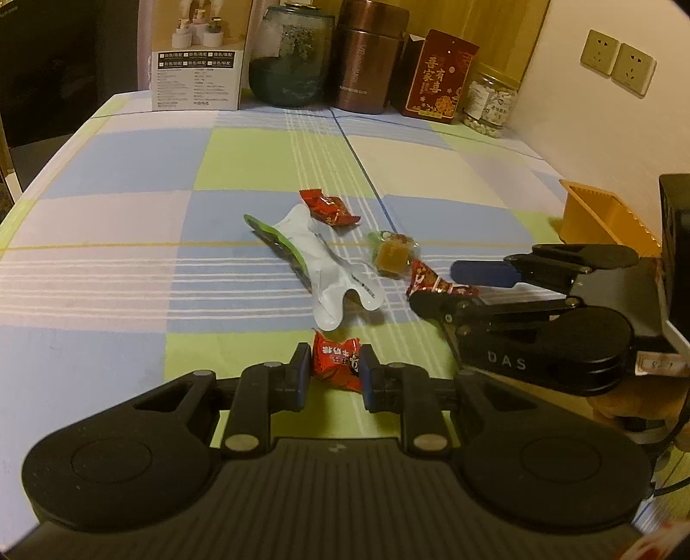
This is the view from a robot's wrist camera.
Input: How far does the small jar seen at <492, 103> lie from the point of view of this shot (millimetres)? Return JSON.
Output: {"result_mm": 509}
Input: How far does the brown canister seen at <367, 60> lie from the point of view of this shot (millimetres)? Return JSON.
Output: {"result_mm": 420}
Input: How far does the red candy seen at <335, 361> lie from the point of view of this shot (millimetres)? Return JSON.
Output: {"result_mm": 148}
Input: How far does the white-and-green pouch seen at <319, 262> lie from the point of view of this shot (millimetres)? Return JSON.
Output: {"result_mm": 202}
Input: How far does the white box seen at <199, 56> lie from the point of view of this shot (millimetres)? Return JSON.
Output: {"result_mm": 335}
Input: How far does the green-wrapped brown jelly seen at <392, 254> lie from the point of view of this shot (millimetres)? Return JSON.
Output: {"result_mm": 230}
